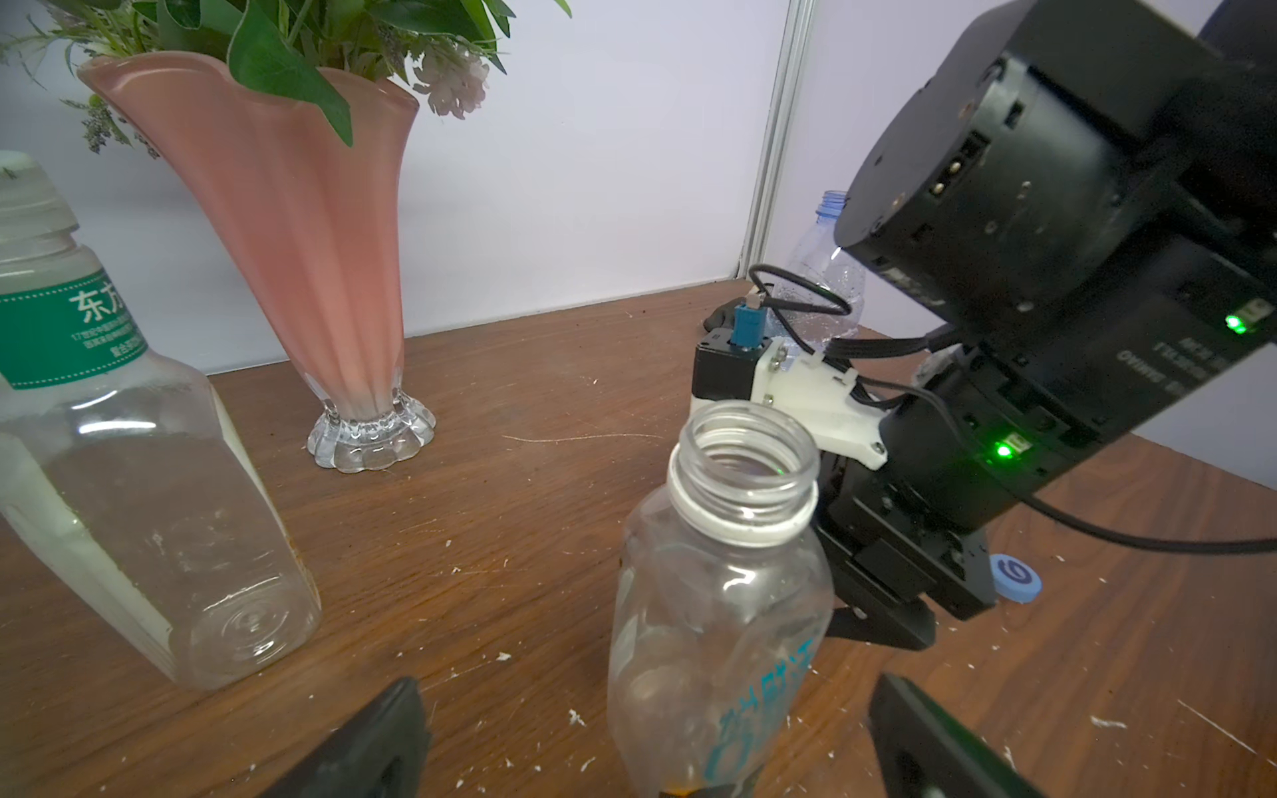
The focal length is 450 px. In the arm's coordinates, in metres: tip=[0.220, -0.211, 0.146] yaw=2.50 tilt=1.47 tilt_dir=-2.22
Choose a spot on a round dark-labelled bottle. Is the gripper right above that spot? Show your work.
Round dark-labelled bottle: at (719, 586)
Going straight down, the gripper lands: below the picture
Gap right in the picture ~ 0.023 m
Gap up in the picture ~ 0.030 m
Picture right, in the arm's axes = (cos(yaw), sin(yaw)) = (cos(2.50), sin(2.50)) = (-0.801, 0.598)
Picture up, in the arm's axes = (-sin(yaw), cos(yaw)) = (-0.598, -0.801)
Move = gap right * picture right + gap up * picture up = 0.023 * (-0.801, 0.598) + 0.030 * (-0.598, -0.801) = (-0.036, -0.010) m
New position = tip + move = (0.220, -0.211) + (-0.036, -0.010) = (0.184, -0.221) m
Distance to move = sqrt((-0.036)**2 + (-0.010)**2) = 0.037 m
Lined up (within 0.02 m)? 0.037 >= 0.02, so no
